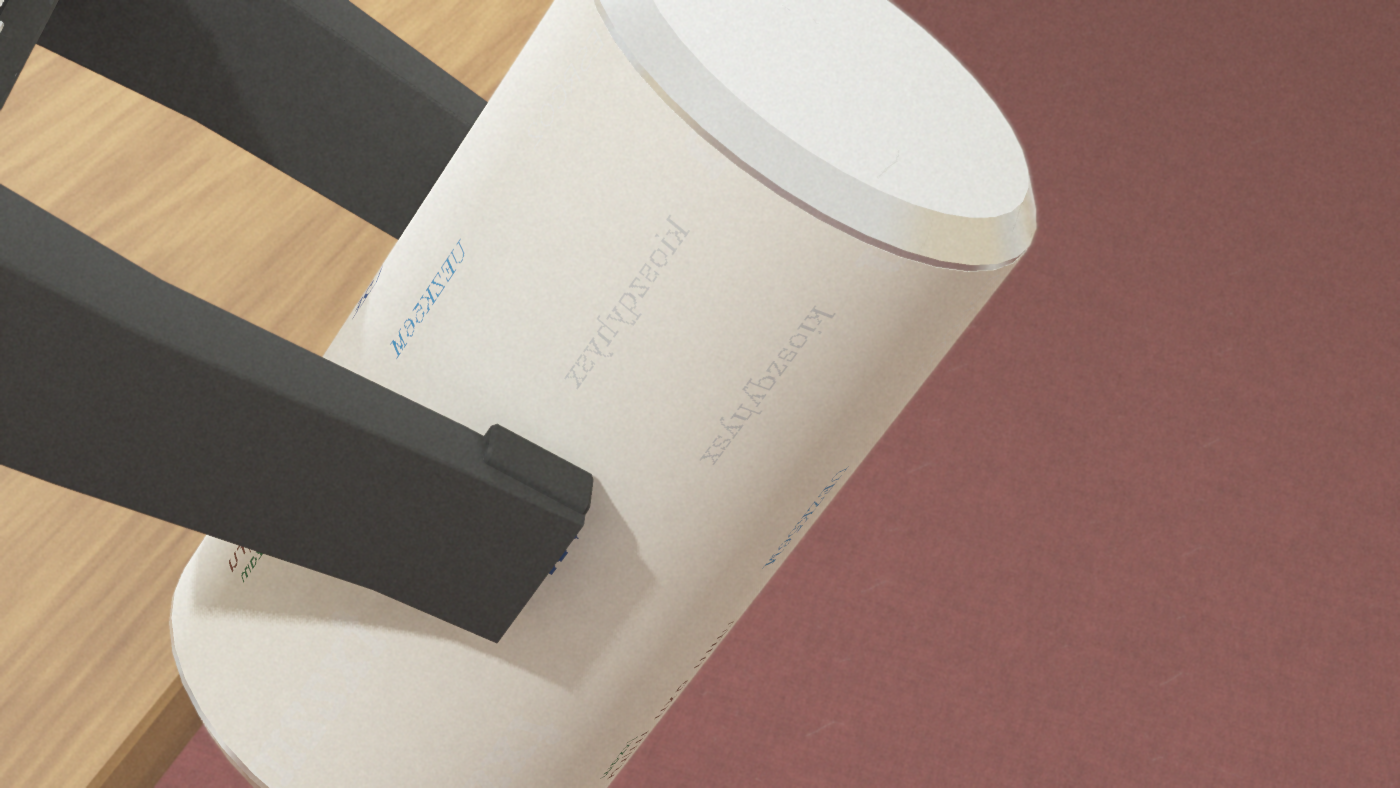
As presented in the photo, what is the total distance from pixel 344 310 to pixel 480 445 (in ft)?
2.122

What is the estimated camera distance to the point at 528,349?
37.0cm

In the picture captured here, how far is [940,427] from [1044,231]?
0.568 meters

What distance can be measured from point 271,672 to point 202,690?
1.4 centimetres

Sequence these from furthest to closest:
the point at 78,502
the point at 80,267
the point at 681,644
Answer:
the point at 78,502 > the point at 681,644 > the point at 80,267

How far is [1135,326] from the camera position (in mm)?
2981

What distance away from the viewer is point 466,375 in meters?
0.375

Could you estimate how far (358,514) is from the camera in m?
0.361

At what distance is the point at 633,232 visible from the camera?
0.359 m

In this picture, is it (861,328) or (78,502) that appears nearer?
(861,328)

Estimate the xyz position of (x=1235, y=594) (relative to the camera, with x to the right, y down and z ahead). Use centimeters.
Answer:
(43.6, 16.3, 248.9)

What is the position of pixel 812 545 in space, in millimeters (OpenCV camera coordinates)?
(88, 119, 2393)

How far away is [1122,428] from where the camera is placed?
274.5 cm

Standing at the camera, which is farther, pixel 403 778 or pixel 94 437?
pixel 403 778

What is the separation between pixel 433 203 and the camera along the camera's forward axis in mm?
388

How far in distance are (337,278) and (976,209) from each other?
0.677 metres

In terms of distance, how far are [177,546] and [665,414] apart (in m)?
0.493

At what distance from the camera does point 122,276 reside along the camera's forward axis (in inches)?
13.65

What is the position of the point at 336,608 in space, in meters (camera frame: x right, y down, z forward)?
(-0.047, 0.028, 0.392)

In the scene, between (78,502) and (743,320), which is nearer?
(743,320)

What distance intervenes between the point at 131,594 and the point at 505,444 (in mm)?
465

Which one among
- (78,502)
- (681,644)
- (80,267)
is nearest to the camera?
(80,267)

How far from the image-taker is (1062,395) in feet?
9.128
